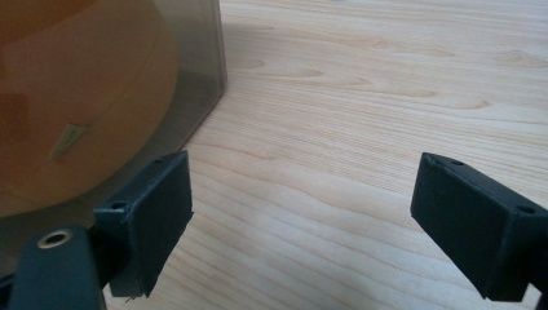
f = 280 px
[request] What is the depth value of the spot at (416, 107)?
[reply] 19.1 centimetres
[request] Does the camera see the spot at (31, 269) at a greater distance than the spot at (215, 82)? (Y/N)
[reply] N
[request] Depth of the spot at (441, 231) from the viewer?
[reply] 8.4 centimetres
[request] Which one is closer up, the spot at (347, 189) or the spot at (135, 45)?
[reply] the spot at (135, 45)
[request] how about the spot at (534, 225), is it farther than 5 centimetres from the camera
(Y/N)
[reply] Y
